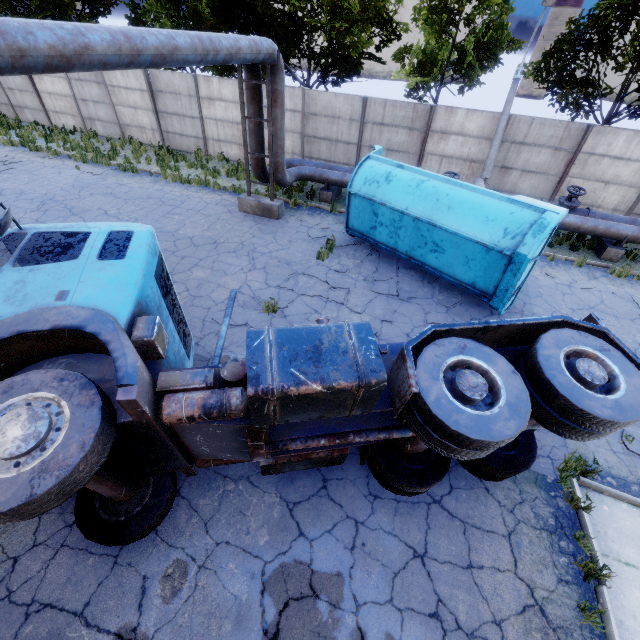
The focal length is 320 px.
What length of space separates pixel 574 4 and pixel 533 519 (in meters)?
74.5

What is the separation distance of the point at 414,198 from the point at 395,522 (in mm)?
7713

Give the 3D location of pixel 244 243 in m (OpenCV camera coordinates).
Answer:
(-2.60, -2.64, 11.02)

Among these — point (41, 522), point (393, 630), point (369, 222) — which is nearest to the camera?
point (393, 630)

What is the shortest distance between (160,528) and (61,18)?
93.4ft

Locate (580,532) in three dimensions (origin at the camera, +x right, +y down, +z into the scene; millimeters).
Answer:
(3873, 3159, 4758)

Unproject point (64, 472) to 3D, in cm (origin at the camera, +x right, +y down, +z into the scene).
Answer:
(-208, 124, 260)

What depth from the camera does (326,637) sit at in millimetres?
3900

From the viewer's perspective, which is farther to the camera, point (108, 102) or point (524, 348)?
point (108, 102)

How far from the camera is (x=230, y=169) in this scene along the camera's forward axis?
16.0 meters

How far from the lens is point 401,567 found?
4473 millimetres

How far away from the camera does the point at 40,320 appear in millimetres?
3309

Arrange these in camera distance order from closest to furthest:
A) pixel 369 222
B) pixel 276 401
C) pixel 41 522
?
pixel 276 401 → pixel 41 522 → pixel 369 222

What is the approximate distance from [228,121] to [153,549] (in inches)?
720

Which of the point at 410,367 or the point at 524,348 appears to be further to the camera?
the point at 524,348

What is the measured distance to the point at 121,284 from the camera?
3803 millimetres

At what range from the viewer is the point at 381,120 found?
14102 millimetres

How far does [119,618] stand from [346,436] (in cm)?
351

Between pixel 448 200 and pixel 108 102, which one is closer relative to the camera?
pixel 448 200

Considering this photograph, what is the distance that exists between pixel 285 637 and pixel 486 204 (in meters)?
9.15

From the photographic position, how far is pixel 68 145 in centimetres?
1805

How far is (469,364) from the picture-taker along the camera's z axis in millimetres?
3779

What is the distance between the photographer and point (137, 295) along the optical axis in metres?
3.79
